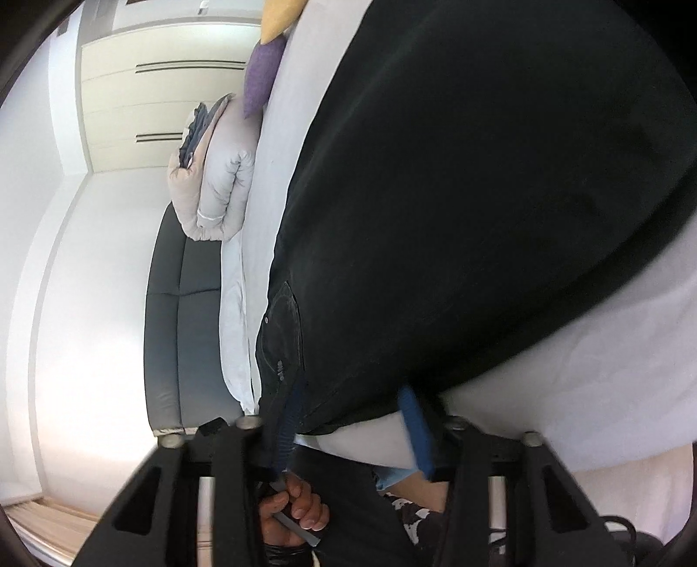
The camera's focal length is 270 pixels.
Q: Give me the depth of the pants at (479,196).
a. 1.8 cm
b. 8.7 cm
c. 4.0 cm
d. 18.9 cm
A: b.
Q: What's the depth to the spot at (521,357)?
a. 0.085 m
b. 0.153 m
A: a.
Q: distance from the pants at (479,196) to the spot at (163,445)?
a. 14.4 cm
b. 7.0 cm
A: a.
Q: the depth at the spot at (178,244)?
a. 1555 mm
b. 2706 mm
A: a.
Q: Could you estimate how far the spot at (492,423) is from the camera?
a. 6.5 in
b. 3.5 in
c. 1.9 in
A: b.
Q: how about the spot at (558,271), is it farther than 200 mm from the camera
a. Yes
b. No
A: b.
